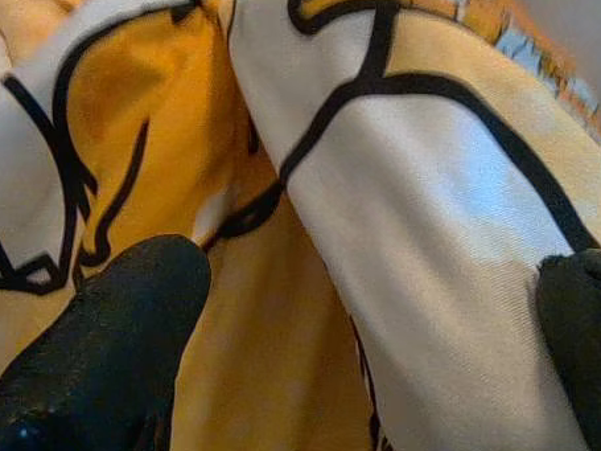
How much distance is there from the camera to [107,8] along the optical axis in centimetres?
23.2

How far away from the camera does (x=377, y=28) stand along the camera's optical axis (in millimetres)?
142

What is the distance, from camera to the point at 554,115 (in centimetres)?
12.3

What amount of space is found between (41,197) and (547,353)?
20.5cm

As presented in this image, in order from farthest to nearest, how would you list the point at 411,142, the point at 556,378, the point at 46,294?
the point at 46,294, the point at 411,142, the point at 556,378

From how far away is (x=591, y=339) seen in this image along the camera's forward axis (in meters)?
0.080

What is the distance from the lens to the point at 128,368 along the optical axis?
69mm

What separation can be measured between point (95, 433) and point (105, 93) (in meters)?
0.194

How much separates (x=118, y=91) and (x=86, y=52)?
2.0 cm

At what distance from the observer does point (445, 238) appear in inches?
4.20

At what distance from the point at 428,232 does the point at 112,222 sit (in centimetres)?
15.5

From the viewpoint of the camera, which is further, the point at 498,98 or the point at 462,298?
the point at 498,98

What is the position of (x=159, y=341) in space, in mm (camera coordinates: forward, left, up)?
(80, 21, -17)

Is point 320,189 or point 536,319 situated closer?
point 536,319

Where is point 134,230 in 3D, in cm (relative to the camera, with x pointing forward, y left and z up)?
(22.4, 6.8, -0.2)

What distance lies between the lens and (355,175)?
129mm

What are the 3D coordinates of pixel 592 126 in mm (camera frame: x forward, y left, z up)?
(920, -516, 175)

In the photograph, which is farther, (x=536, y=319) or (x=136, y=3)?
(x=136, y=3)

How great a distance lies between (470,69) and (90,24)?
0.560 feet

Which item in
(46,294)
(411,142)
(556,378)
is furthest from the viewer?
(46,294)

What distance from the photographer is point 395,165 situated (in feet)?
0.392

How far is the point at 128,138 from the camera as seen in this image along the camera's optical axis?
228 millimetres
